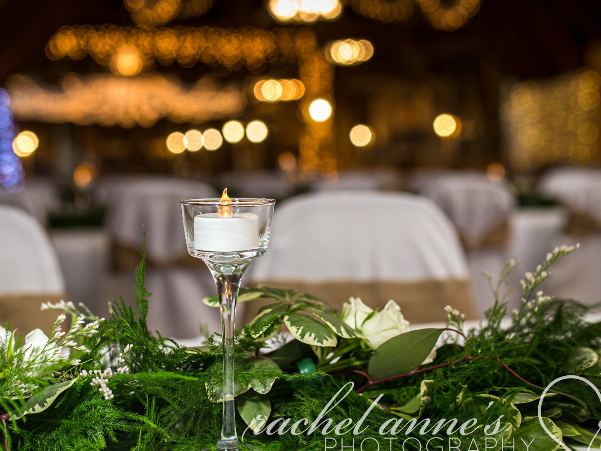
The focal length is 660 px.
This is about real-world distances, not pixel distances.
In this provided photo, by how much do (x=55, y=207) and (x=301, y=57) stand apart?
28.9 feet

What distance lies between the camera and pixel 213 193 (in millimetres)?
3561

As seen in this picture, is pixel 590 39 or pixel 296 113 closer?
pixel 590 39

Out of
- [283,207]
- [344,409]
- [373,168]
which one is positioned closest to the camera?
[344,409]

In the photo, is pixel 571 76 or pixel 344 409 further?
pixel 571 76

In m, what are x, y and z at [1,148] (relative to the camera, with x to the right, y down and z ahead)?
(-6.13, -1.58, 13.17)

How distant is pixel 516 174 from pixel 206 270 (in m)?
7.92

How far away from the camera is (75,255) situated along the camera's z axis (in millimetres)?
2638

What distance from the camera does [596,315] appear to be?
135 centimetres

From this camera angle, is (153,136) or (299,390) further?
(153,136)

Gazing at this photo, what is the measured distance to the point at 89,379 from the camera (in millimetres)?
595

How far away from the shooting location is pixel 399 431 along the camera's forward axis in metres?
0.61

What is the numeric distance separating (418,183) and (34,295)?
407 centimetres

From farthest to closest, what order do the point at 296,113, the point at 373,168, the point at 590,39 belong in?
the point at 296,113 → the point at 373,168 → the point at 590,39

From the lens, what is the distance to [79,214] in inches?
115

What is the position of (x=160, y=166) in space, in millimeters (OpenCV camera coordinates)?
(-3956, -1680, 18553)

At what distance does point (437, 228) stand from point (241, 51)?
11675mm

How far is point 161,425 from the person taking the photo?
60 centimetres

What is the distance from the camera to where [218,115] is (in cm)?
1631

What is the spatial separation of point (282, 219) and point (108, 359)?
75 centimetres

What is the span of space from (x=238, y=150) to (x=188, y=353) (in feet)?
59.4

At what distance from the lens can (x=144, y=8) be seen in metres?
8.02

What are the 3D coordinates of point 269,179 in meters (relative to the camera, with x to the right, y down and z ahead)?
(-0.30, -0.44, 6.49)
